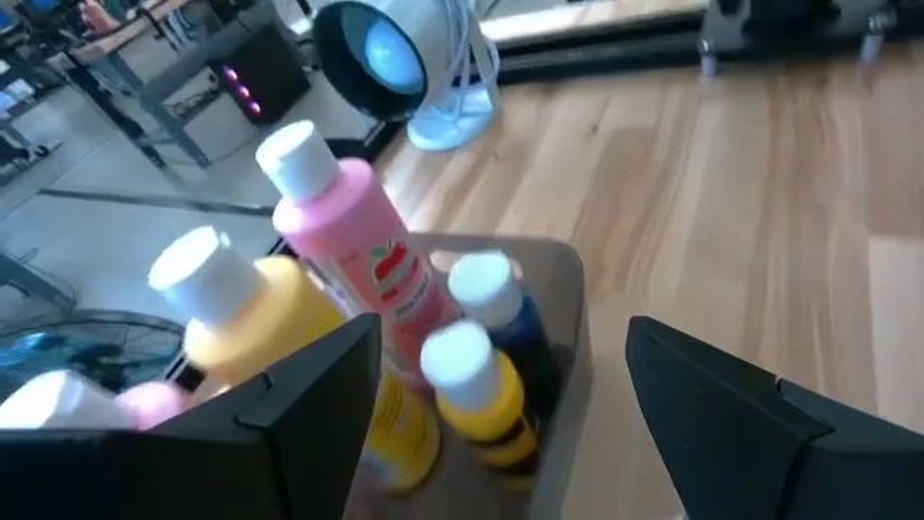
**To shift a digital zoom from framing the blue bottle located at (493, 296) to framing the white cap located at (296, 159), which horizontal direction must the view pan in the image, right or left?**
left

**If the white cap located at (296, 159) were in the middle of the frame, which direction, right or left, would the camera turn to put the blue bottle located at (493, 296) there instead?**
right

